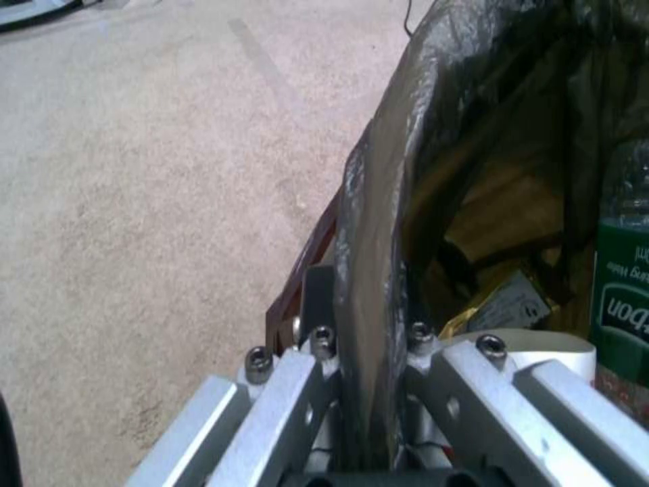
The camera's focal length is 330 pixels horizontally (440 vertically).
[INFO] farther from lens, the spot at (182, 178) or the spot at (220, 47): the spot at (220, 47)
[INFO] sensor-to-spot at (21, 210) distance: 55.0 centimetres
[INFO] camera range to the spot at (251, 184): 58.7 centimetres
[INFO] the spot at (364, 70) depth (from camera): 81.2 centimetres
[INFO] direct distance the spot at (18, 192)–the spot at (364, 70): 71.7 centimetres
